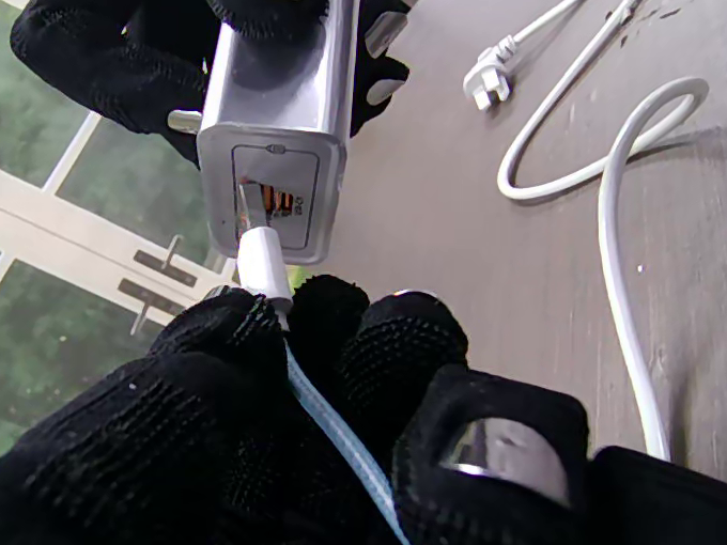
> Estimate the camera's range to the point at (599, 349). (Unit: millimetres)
I'd estimate 252 millimetres.
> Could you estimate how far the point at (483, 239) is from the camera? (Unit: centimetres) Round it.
It's about 37 centimetres away.
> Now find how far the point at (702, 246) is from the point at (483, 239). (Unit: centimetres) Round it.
Looks like 14 centimetres.
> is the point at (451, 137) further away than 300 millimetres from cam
Yes.
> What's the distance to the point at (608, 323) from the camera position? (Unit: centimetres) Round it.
Roughly 26 centimetres.
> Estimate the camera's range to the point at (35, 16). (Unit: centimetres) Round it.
Its depth is about 14 centimetres.
